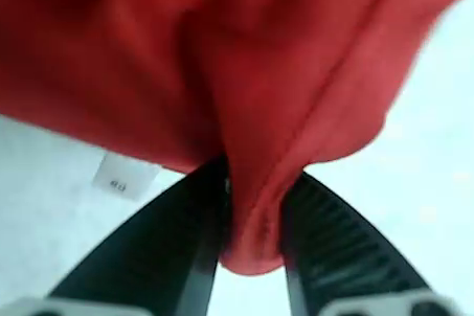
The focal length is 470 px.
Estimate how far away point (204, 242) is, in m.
0.102
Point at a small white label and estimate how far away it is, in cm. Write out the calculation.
Pixel: (123, 176)
Edge pixels: (99, 168), (149, 184)
Span in pixels = √((149 − 99)² + (184 − 168)²) = 52 px
Real span ≈ 1.7 cm
Distance = focal length × real span / span in pixels = 470 × 1.7 / 52 = 15.4 cm
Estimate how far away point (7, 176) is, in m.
0.153
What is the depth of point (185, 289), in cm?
8.7
